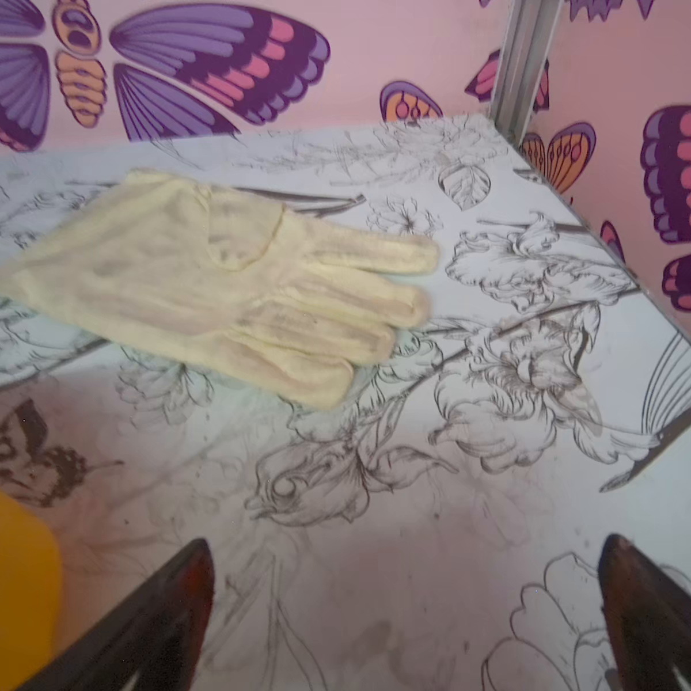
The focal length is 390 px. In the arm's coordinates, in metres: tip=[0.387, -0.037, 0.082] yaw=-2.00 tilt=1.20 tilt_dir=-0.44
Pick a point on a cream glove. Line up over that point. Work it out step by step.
Cream glove: pixel (182, 267)
Where the gripper would land: (398, 616)
Error right in the image ≈ -0.141 m
Error up in the image ≈ 0.168 m
Image right, in the arm's axes = (cos(yaw), sin(yaw)) = (cos(-2.00), sin(-2.00)) = (-0.416, -0.909)
Image up, in the arm's axes = (-sin(yaw), cos(yaw)) = (0.909, -0.416)
Move = error right × image right + error up × image up = -0.141 × (-0.416, -0.909) + 0.168 × (0.909, -0.416) = (0.211, 0.058) m
New position = tip + move = (0.387, -0.037) + (0.211, 0.058) = (0.598, 0.021) m
Length of the move = √(0.211² + 0.058²) = 0.219 m
Lined up before the move (within 0.02 m)? 0.219 ≥ 0.02, so no
